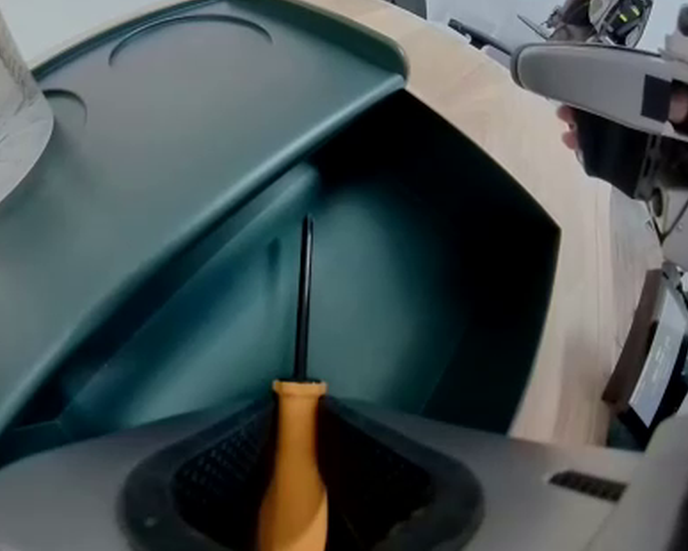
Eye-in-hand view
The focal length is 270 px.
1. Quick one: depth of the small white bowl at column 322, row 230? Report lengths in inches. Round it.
No small white bowl visible
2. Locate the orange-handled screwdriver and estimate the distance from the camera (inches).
column 294, row 479, 4 inches
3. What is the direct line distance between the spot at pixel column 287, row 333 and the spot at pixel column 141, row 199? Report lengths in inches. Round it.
3
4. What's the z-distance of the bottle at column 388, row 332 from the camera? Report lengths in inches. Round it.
Not in view
